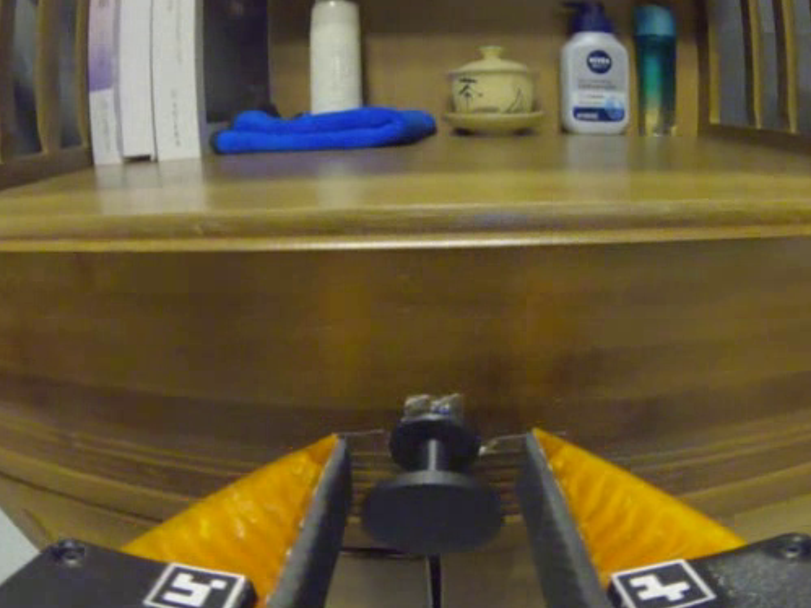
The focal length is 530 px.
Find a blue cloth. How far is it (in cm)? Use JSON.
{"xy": [325, 129], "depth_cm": 34.6}
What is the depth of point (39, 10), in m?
0.24
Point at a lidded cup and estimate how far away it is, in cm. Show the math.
Pixel: (493, 85)
Opposite edges: (449, 90), (537, 90)
Size in the image = 537 − 449 = 88 px
Actual size ≈ 7.1 cm
Distance from the camera = focal length × actual size / size in the image = 530 × 7.1 / 88 = 42.8 cm
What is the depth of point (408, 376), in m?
0.14
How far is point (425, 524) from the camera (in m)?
0.11
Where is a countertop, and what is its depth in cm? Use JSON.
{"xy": [439, 195], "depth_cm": 15.4}
